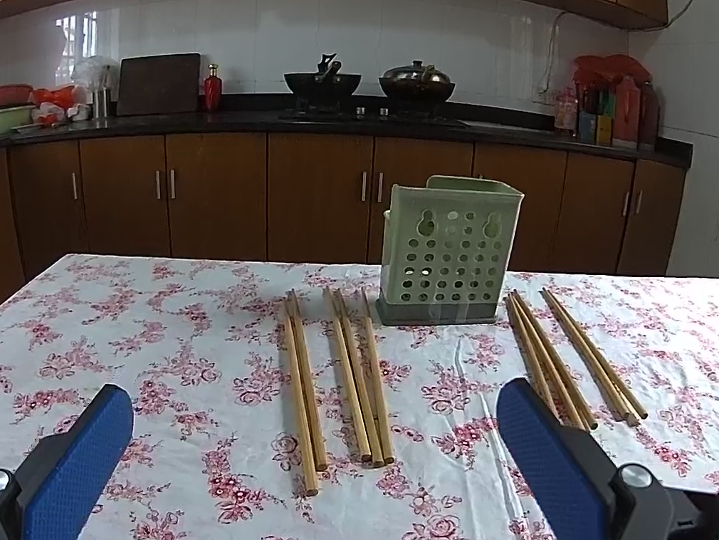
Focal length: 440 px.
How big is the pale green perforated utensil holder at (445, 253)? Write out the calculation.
True span ~ 15.5 cm
Edge pixels: (441, 324), (458, 176)
Apparent span = sqrt((458 - 441)**2 + (324 - 176)**2) = 149 px
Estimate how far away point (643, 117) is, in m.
1.594
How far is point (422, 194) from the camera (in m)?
0.382
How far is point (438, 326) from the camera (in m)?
0.435
